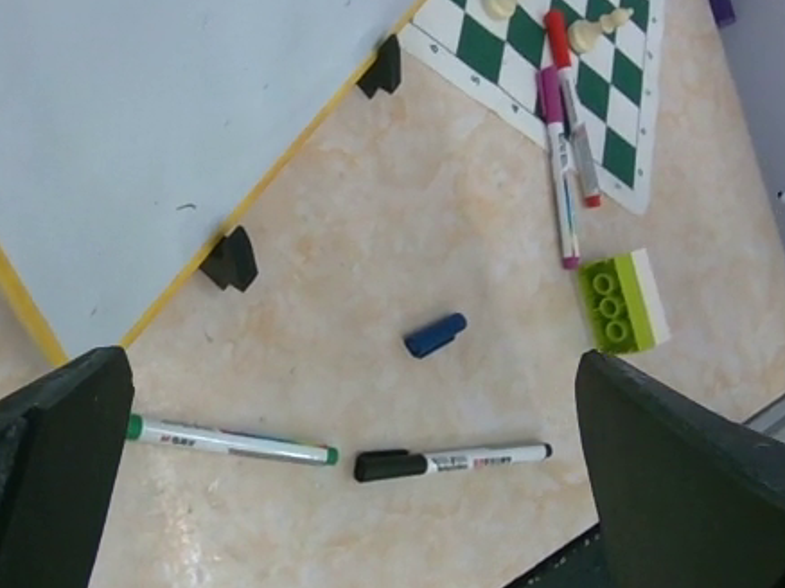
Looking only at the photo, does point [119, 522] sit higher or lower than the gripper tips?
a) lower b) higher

a

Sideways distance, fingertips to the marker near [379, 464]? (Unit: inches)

Right 0.6 inches

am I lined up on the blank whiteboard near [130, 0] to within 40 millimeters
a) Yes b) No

b

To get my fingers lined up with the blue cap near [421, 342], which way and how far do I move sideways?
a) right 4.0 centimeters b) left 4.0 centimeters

a

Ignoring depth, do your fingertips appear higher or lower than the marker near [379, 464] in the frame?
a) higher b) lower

a

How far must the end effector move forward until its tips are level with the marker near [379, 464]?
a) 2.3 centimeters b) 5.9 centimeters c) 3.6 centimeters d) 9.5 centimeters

d

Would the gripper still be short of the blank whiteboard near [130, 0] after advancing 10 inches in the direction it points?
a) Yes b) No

b

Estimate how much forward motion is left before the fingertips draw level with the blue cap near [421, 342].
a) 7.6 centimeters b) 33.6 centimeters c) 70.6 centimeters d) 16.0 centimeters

d

